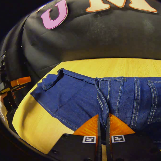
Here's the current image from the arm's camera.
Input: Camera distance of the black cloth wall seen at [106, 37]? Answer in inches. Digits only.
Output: 13.2
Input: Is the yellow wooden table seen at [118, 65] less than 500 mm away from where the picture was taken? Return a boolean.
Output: True
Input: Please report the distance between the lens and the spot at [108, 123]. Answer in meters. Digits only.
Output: 0.095
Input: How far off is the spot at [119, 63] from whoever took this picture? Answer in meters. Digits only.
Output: 0.345
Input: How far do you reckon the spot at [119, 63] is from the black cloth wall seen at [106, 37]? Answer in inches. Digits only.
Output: 6.9
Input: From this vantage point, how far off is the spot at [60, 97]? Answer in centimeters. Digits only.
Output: 26.4
